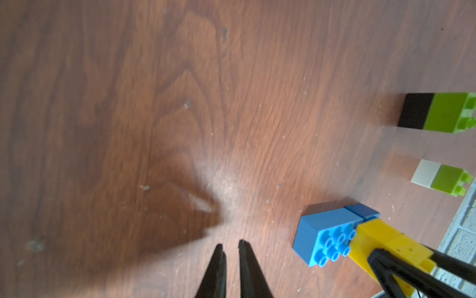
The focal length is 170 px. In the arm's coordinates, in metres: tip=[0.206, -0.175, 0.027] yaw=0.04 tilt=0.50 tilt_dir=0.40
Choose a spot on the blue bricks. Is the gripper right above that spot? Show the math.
Blue bricks: pixel (325, 232)
Spot straight below the gripper: (235, 245)
Offset right in the picture ≈ 0.079 m
Offset up in the picture ≈ -0.021 m (measured in the arm's xy plane; from this camera angle, the point appears above the landing spot)
Picture right, in the arm's axes = (cos(yaw), sin(yaw)) = (cos(0.04), sin(0.04)) = (0.999, 0.040)
Picture up, in the arm's axes = (-sin(yaw), cos(yaw)) = (-0.040, 0.999)
Move = offset right × picture right + offset up × picture up = 0.079 × (0.999, 0.040) + (-0.021) × (-0.040, 0.999) = (0.080, -0.018) m
Goal = tip + move = (0.206, -0.175) + (0.080, -0.018) = (0.286, -0.193) m
Length of the move = √(0.080² + (-0.018)²) = 0.082 m
Lined up (within 0.02 m)? 0.082 ≥ 0.02, so no
